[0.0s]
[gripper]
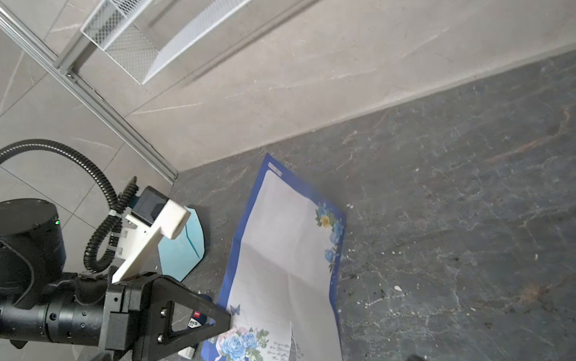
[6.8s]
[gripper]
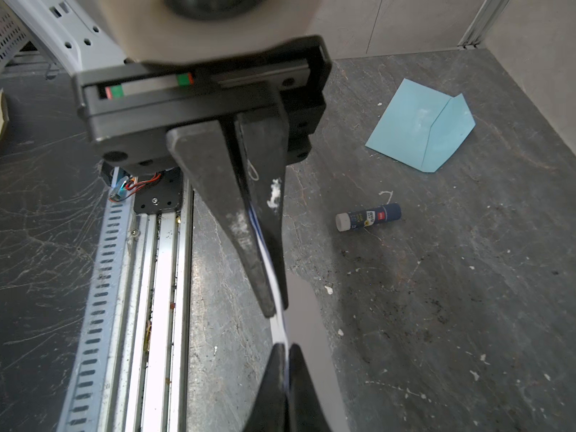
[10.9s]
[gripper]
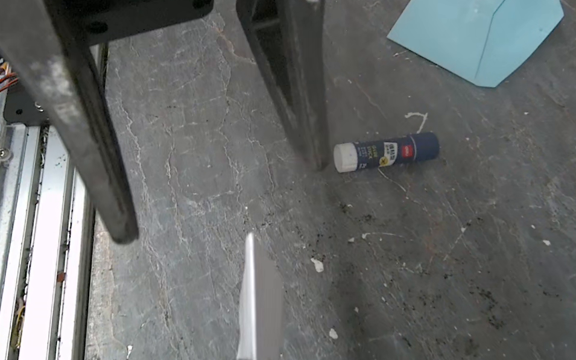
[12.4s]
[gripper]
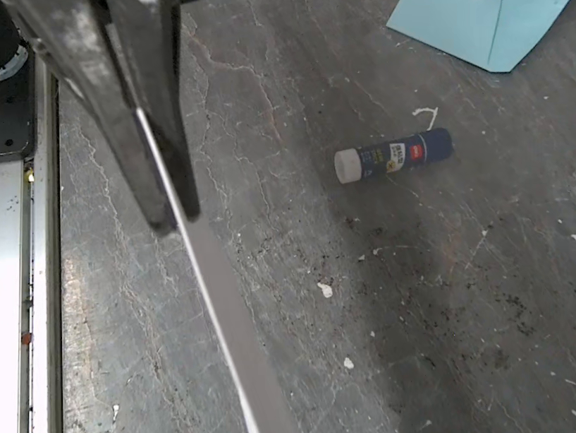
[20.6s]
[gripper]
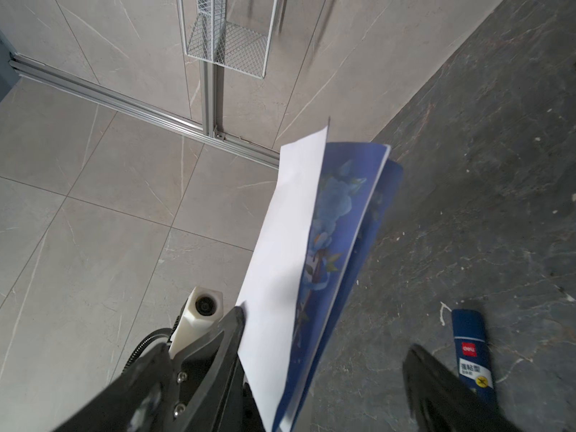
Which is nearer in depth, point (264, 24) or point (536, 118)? Point (536, 118) is in front.
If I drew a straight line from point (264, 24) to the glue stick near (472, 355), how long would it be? ~21.7 inches
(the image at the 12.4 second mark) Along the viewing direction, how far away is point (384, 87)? 17.3 inches.
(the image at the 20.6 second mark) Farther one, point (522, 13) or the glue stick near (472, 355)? point (522, 13)
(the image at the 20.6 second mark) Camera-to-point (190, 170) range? About 28.2 inches from the camera.
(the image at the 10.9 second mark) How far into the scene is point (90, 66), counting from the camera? The depth is 4.7 inches.
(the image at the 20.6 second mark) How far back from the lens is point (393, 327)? About 14.1 inches from the camera.
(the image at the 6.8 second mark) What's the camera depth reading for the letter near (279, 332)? I'd say 3.9 inches.
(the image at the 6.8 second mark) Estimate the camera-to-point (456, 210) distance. Looks like 15.7 inches.
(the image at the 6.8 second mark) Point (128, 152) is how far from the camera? That's 3.7 inches.
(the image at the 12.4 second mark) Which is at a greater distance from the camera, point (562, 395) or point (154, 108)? Point (562, 395) is more distant.
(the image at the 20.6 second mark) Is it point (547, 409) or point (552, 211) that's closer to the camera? Pretty sure it's point (547, 409).
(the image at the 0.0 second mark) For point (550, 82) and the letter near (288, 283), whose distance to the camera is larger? Point (550, 82) sits farther back.
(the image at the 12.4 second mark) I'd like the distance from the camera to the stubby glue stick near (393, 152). Its depth is about 15.1 inches.
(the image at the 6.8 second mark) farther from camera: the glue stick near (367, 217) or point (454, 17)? It's point (454, 17).
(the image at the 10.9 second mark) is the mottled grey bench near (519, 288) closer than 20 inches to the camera Yes
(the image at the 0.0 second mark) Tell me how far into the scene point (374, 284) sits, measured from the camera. Around 14.9 inches.
